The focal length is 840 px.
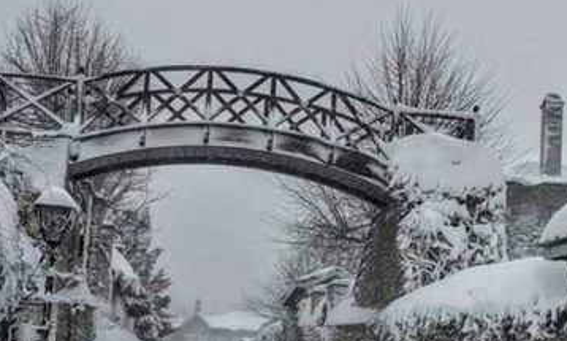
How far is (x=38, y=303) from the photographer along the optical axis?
1019 centimetres

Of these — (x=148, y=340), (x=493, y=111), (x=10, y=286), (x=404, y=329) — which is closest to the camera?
(x=10, y=286)

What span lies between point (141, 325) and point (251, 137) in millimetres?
22575

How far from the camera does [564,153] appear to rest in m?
39.7

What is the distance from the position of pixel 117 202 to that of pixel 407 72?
36.2 feet

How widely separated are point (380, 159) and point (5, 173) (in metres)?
7.35

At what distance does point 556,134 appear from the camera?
104 ft

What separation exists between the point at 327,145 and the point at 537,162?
18769mm

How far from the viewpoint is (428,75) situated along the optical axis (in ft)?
77.9

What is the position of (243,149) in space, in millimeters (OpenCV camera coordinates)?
(-782, -397, 16220)

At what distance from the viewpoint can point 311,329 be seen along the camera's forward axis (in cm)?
2420

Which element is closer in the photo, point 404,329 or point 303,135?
point 404,329

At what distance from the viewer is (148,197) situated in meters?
31.8

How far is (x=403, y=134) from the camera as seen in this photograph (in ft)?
56.5

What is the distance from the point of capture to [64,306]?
15120 millimetres

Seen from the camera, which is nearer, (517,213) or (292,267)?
(517,213)

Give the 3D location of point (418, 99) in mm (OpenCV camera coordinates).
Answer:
(3781, -1986, 23591)

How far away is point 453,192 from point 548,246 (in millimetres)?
6802

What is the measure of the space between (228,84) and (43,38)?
459 inches

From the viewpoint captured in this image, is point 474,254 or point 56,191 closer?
point 56,191

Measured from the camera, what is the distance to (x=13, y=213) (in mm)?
10248

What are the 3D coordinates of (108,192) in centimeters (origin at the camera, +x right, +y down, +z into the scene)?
(-578, 73, 2755)

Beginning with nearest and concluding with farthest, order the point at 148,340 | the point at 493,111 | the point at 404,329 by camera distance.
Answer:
the point at 404,329 → the point at 493,111 → the point at 148,340
